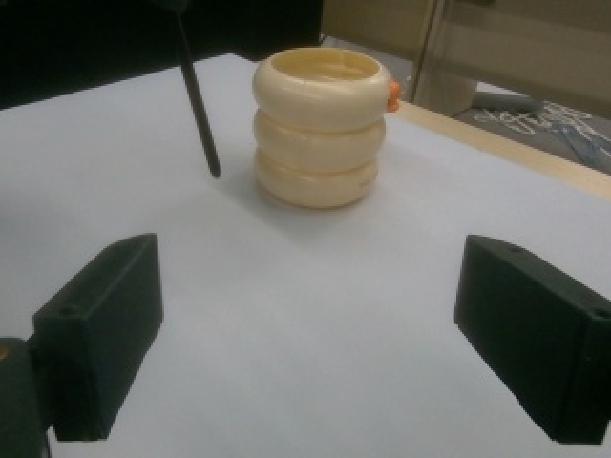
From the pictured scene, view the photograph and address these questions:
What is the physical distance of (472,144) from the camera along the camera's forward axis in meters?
0.483

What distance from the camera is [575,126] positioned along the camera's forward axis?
204.7 cm

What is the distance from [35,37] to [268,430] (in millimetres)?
755

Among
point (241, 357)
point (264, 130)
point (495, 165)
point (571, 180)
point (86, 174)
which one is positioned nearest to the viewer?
point (241, 357)

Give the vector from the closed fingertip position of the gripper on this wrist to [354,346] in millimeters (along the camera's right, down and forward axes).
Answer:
(27, 59, 122)

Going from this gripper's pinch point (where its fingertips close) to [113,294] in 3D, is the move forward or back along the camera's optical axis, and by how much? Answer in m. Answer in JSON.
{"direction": "back", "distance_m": 0.042}

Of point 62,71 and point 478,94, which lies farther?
point 478,94

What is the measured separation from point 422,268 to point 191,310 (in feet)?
0.508

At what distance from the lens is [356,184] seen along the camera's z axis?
12.55 inches

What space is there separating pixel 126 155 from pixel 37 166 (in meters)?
0.077

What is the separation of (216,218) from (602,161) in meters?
1.994

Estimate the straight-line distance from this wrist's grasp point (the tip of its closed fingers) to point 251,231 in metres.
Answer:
0.194

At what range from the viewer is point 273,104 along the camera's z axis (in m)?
0.284

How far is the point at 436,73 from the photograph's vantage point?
5.005 ft

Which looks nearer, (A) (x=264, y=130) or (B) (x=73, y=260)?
(B) (x=73, y=260)

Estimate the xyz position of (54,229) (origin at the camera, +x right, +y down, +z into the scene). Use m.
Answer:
(-0.183, 0.001, 0.287)

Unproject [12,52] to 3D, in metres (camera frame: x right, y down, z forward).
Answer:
(-0.479, -0.289, 0.635)

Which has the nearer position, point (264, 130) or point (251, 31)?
point (264, 130)

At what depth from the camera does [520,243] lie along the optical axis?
12.47 inches

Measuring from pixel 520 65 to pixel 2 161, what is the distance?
148.7 cm

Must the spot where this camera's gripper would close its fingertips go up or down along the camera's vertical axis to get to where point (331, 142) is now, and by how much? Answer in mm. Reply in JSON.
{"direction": "up", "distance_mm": 66}

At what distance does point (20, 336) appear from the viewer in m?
0.218

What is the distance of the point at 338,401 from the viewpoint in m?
0.209

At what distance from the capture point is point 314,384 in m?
0.215

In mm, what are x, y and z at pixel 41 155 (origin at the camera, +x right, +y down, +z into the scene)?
(-243, -68, 360)

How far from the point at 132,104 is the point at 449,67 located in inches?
51.97

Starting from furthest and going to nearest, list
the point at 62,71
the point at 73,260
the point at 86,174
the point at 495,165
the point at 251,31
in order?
the point at 251,31 > the point at 62,71 > the point at 495,165 > the point at 86,174 > the point at 73,260
